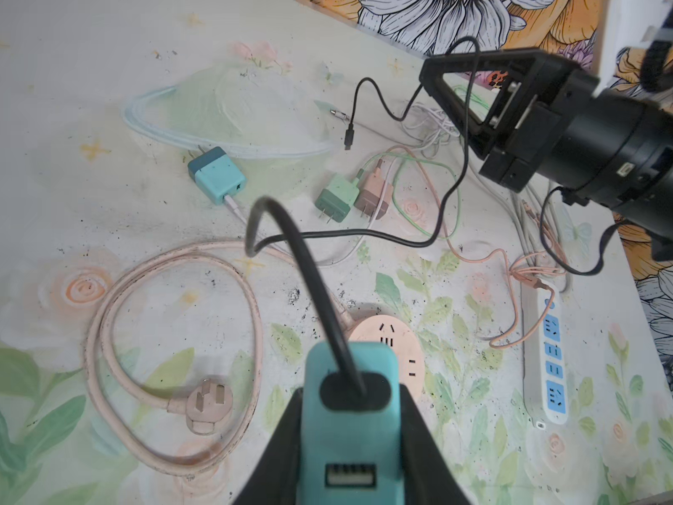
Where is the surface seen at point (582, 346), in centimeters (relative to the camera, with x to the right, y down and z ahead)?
(42.0, 15.0, 46.6)

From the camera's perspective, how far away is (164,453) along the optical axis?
250mm

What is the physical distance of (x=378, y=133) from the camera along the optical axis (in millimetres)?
442

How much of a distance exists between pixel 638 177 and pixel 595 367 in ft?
1.506

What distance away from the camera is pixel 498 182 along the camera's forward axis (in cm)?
18.1

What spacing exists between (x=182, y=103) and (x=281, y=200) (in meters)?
0.157

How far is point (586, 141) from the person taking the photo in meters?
0.159

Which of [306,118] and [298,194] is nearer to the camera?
[298,194]

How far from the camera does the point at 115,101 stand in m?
0.318

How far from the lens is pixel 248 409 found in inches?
10.57

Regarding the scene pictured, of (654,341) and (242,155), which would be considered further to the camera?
(654,341)

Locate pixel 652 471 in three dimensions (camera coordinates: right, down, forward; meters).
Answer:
(0.506, 0.327, 0.439)

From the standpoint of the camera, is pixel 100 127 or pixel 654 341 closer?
pixel 100 127

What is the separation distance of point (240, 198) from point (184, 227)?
6.6cm

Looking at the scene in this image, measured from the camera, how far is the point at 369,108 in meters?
0.451

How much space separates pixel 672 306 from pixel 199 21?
1014mm

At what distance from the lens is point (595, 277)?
0.536 metres

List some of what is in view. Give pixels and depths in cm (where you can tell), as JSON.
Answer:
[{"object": "blue charger", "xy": [216, 175], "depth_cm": 30.7}, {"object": "green charger", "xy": [332, 202], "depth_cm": 35.6}, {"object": "teal adapter", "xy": [351, 438], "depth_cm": 7.2}, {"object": "coiled pink cord", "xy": [208, 405]}]
